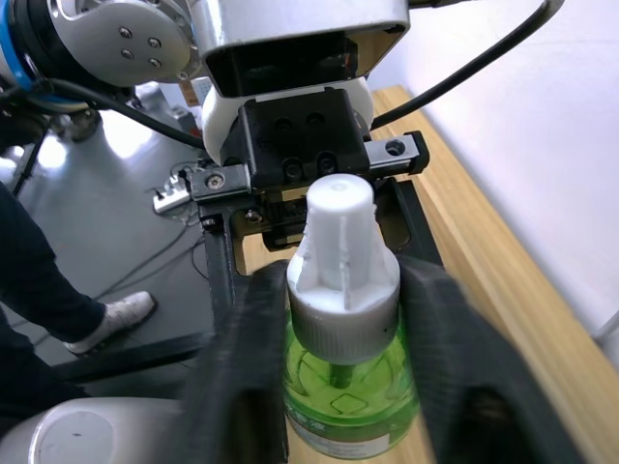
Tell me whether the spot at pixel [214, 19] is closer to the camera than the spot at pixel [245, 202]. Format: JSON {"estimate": true}
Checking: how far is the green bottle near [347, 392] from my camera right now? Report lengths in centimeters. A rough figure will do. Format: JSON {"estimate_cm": 10}
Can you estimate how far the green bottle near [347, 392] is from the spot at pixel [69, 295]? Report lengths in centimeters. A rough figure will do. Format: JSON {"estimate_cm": 108}
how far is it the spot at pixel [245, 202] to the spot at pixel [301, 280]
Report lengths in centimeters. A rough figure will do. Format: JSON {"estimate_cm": 5}
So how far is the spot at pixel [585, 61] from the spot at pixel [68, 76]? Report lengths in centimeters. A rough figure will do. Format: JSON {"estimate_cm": 32}
